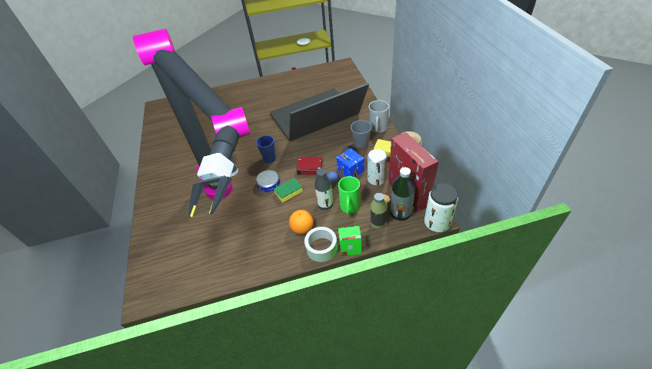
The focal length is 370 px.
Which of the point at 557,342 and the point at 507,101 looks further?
the point at 557,342

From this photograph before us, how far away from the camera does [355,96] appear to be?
1.45 m

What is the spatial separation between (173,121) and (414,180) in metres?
1.14

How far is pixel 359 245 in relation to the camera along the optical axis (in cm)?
110.7

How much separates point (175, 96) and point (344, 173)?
0.62 m

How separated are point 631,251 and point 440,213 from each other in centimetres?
155.3

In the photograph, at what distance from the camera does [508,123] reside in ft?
3.92

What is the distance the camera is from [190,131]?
1132 mm

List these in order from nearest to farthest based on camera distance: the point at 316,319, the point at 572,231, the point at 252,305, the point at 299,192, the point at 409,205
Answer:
the point at 252,305
the point at 316,319
the point at 409,205
the point at 299,192
the point at 572,231

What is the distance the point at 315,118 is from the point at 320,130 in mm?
111

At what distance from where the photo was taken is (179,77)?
0.94 meters

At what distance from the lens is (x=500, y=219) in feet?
4.52

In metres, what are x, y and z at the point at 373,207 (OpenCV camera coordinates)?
(0.145, 0.070, 1.136)

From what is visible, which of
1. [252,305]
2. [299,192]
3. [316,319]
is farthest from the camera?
[299,192]

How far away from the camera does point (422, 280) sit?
2.479 feet

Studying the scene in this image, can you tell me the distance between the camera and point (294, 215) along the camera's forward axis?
117.4 centimetres

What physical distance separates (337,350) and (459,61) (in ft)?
3.58

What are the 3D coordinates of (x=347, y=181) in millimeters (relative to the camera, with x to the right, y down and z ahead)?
(73, -11, 1228)

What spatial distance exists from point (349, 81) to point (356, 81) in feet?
0.11

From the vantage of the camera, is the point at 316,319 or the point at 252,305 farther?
the point at 316,319

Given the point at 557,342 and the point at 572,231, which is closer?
the point at 557,342

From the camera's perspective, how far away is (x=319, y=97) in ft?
5.55

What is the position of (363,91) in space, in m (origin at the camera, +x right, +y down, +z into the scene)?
(0.145, -0.362, 1.436)
